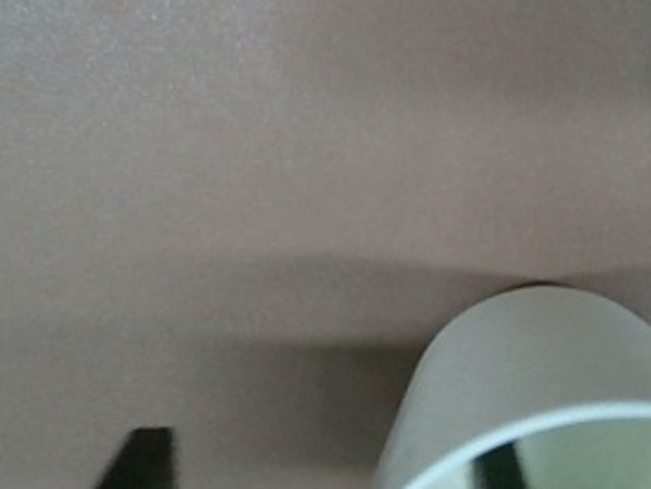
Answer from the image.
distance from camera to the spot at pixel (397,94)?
18.6 cm
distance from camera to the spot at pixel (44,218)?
20.1 cm
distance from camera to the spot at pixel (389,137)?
18.8 cm
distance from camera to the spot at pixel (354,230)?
19.4 cm
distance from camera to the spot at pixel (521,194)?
18.8 cm
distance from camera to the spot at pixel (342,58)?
18.6 cm
